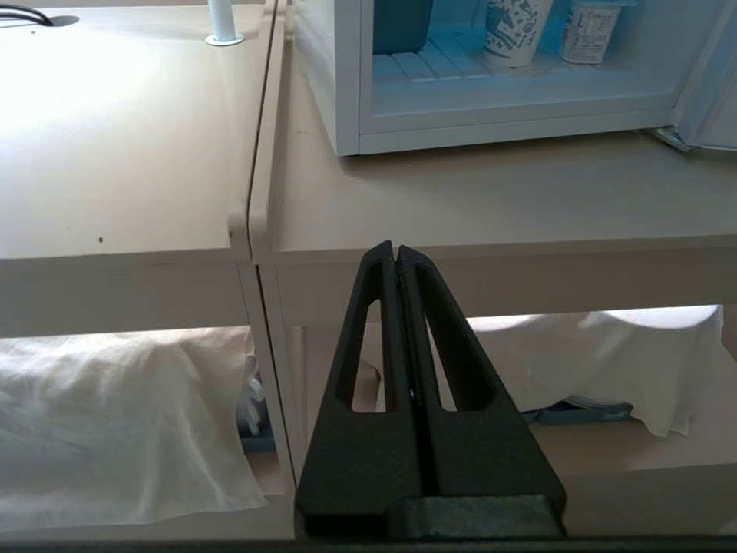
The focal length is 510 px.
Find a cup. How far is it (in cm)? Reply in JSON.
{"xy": [523, 25], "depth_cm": 49.1}
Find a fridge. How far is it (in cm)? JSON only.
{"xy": [718, 71], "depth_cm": 44.7}
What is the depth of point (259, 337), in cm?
48.4
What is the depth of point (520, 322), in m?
0.677
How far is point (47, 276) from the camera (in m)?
0.401
